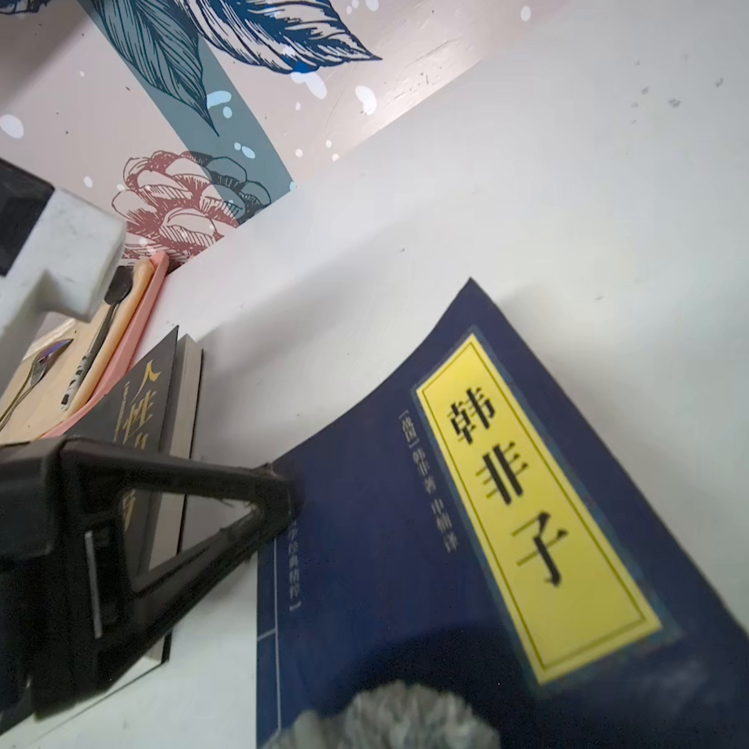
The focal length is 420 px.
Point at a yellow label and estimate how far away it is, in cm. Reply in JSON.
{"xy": [573, 597], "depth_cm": 8.7}
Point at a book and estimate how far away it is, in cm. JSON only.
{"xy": [477, 565], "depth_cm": 10.2}
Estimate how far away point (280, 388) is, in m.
0.231
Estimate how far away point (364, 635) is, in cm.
11.7
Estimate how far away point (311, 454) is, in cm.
17.0
